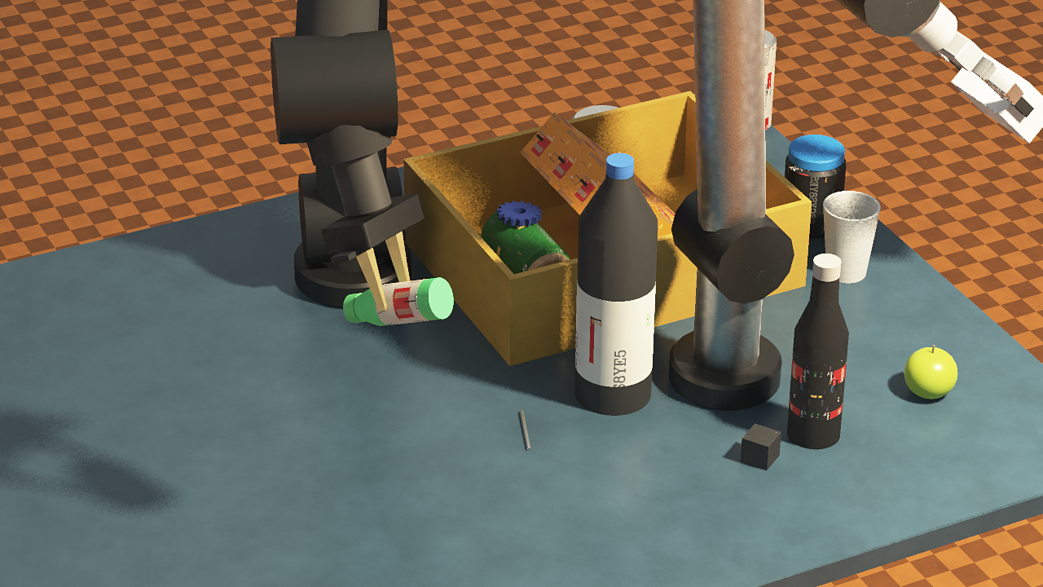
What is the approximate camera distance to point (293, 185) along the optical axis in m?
4.92

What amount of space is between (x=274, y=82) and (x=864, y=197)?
89.4cm

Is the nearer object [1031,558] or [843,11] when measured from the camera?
[1031,558]

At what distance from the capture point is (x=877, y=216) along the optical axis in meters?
3.39

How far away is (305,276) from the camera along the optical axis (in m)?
3.38

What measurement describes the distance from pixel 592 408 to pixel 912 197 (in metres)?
1.83

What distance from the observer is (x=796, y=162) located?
11.385 feet

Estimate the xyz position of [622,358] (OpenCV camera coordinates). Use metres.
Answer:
(0.114, 0.073, 3.155)

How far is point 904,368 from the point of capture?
10.768 feet

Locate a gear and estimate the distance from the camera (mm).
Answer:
(519, 214), 3402 mm

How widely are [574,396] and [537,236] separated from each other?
0.803 ft

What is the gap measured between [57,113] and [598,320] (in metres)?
2.23

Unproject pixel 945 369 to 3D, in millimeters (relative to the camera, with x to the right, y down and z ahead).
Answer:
(482, 87, 3198)

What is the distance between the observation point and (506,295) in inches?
127.41

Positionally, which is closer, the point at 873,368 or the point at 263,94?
the point at 873,368

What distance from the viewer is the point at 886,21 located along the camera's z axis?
300.1cm

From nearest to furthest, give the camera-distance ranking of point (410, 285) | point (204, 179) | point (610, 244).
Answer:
point (410, 285)
point (610, 244)
point (204, 179)

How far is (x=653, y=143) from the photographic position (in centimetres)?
359.2
